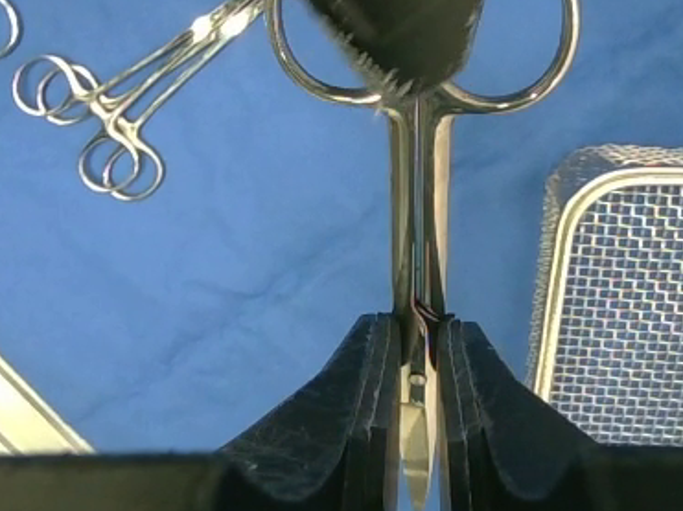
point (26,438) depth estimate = 15.4 inches
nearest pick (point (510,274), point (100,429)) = point (510,274)
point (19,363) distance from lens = 14.6 inches
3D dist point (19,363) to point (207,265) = 4.3 inches
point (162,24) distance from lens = 12.0 inches
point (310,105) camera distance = 12.2 inches
